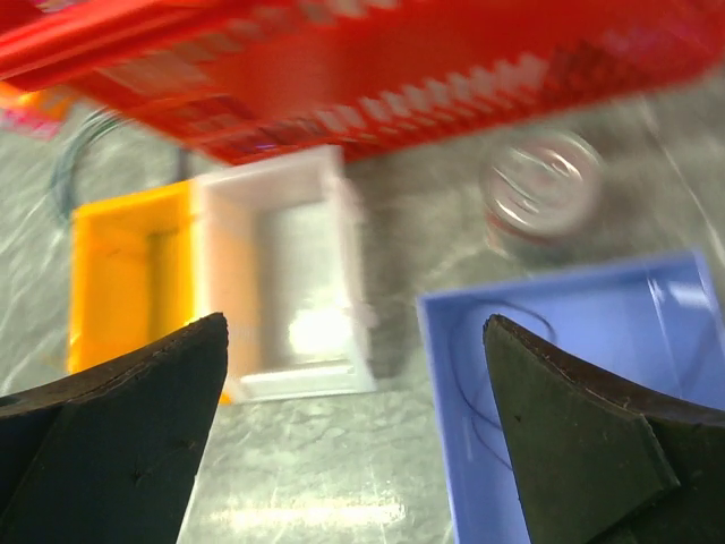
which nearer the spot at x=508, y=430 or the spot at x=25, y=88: the spot at x=508, y=430
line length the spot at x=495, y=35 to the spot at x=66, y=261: 18.9 inches
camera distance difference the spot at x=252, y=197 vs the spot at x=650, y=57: 3.8 inches
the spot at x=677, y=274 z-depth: 10.8 inches
